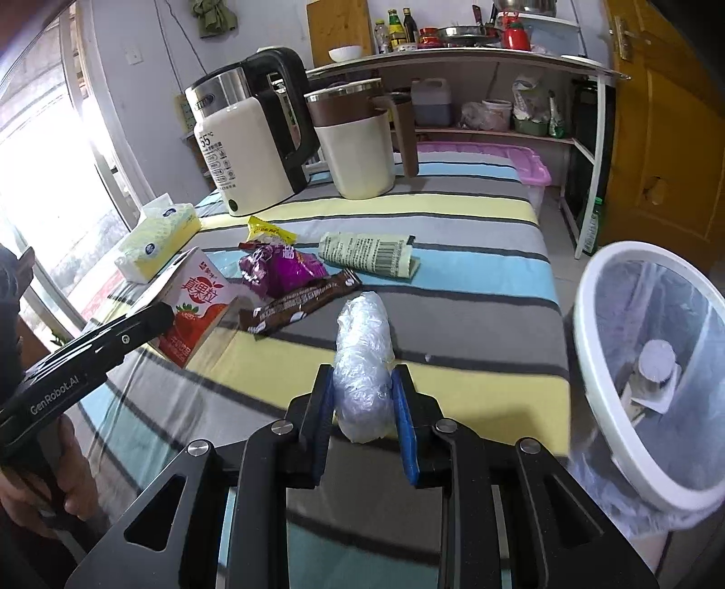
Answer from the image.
How far does pixel (412, 165) lie from the point of view of this shot in m? Leave out the unit. Answer: 0.26
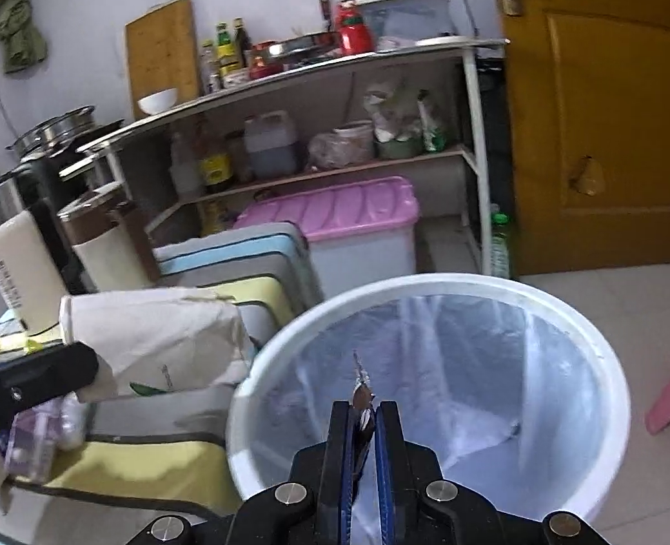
How far does pixel (440, 247) lie from the point of view of this shot in m? Leave out the unit. Answer: 1.43
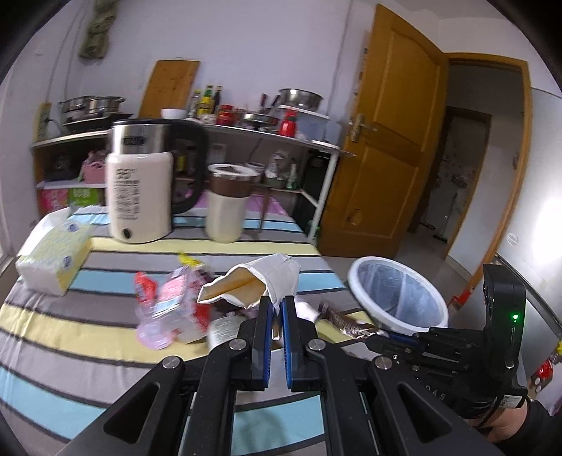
How far does pixel (382, 83) lie from the point of view of this shot in m? Leave out the unit. Answer: 0.94
